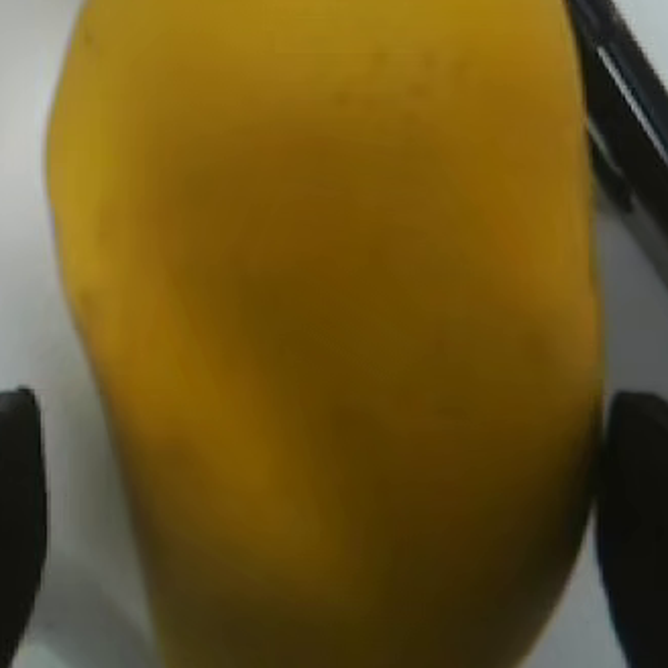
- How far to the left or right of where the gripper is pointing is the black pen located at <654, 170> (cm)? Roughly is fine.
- 5 centimeters right
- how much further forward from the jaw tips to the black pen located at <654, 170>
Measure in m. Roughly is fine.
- 0.04 meters
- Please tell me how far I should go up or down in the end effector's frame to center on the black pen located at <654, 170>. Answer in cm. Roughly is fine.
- 3 centimeters up
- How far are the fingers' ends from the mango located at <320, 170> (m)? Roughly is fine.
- 0.04 meters
